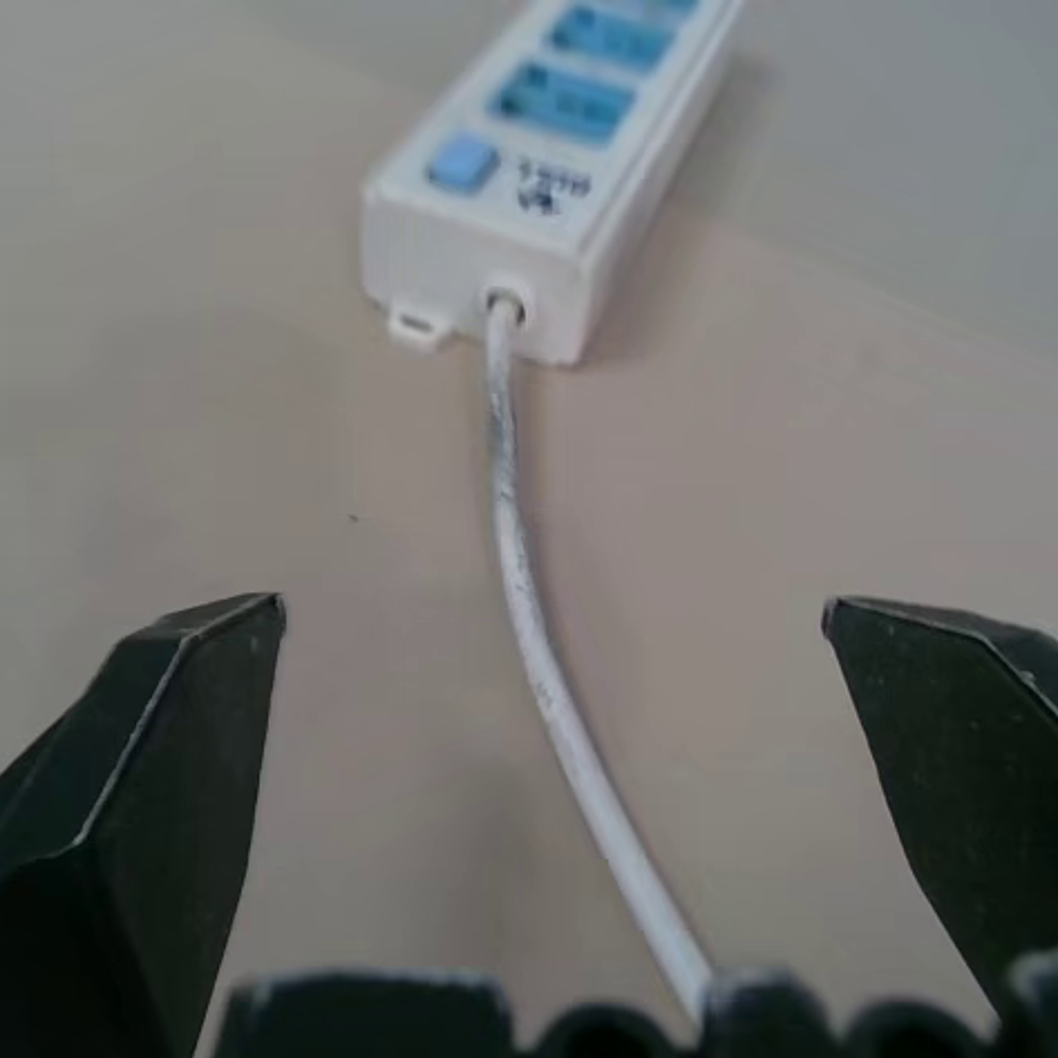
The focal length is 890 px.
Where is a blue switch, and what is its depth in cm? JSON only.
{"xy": [464, 162], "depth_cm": 21.7}
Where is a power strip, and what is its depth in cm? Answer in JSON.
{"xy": [524, 191], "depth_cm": 21.8}
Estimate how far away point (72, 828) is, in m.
0.06
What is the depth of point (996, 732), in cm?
7.3
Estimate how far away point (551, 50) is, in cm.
25.6
